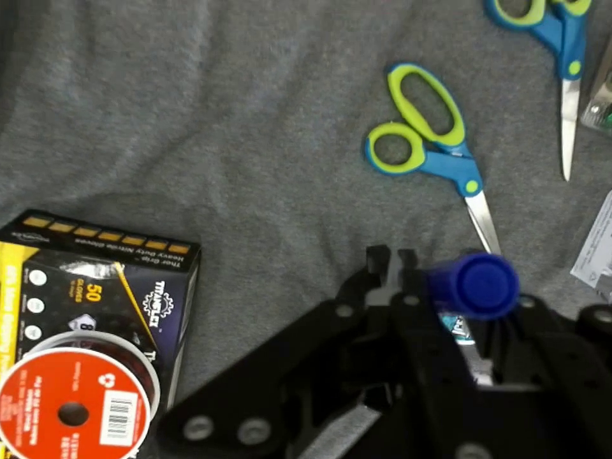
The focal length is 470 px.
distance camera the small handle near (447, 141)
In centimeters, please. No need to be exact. 38 centimeters
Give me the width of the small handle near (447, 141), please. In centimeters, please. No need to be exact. 4 centimeters
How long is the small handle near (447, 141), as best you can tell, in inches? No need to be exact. 3 inches
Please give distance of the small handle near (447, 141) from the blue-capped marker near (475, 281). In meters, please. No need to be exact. 0.27 meters
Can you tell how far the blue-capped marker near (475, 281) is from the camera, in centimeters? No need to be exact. 13 centimeters
